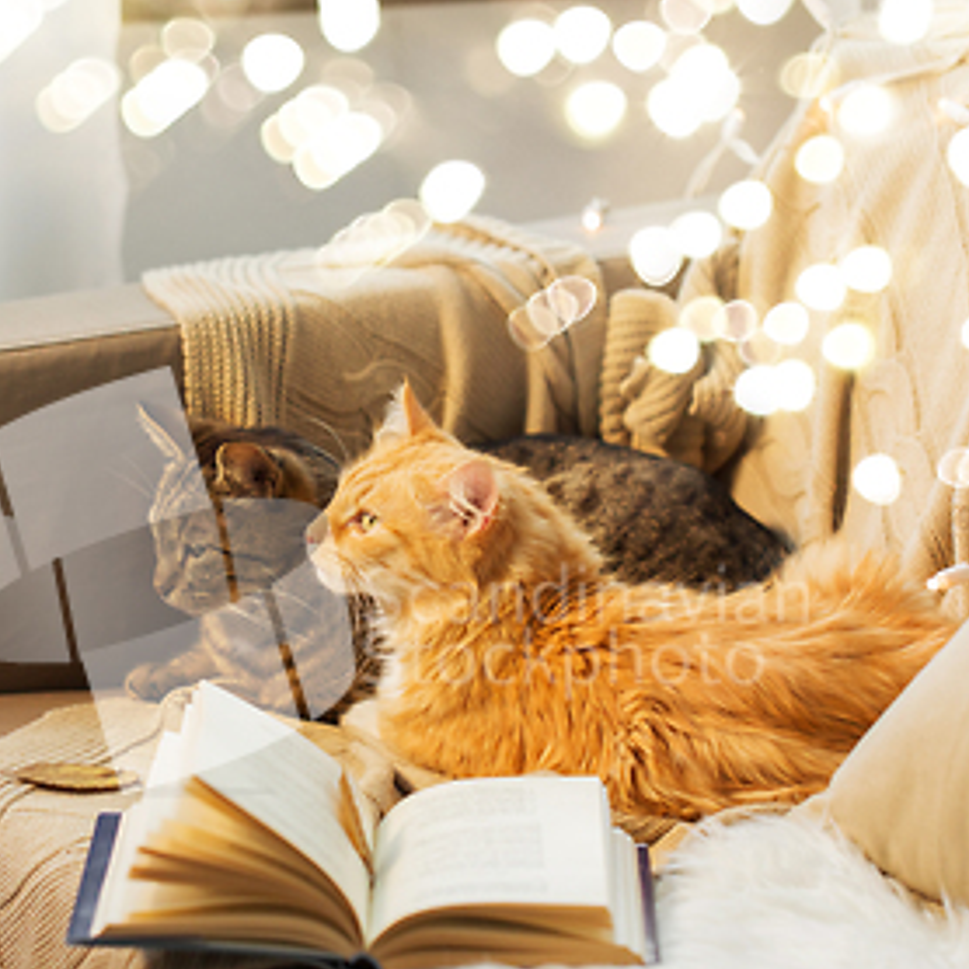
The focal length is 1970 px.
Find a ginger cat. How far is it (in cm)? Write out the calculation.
Location: (601, 643)
Edges: (315, 559), (873, 719)
Span in pixels = √((873 − 315)² + (719 − 559)²) = 580 px
Actual span ≈ 34.4 cm
Distance from the camera = focal length × actual span ÷ span in pixels = 1970 × 34.4 ÷ 580 = 116.8 cm
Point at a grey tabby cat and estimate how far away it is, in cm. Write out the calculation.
Location: (329, 636)
Edges: (155, 580), (768, 531)
Span in pixels = √((768 − 155)² + (580 − 531)²) = 615 px
Actual span ≈ 40.8 cm
Distance from the camera = focal length × actual span ÷ span in pixels = 1970 × 40.8 ÷ 615 = 130.7 cm
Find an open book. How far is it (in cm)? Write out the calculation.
Location: (346, 866)
Edges: (95, 838), (646, 894)
Span in pixels = √((646 − 95)² + (894 − 838)²) = 554 px
Actual span ≈ 26.9 cm
Distance from the camera = focal length × actual span ÷ span in pixels = 1970 × 26.9 ÷ 554 = 95.7 cm
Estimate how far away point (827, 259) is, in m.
1.429
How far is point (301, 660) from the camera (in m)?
1.293
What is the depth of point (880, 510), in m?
1.364
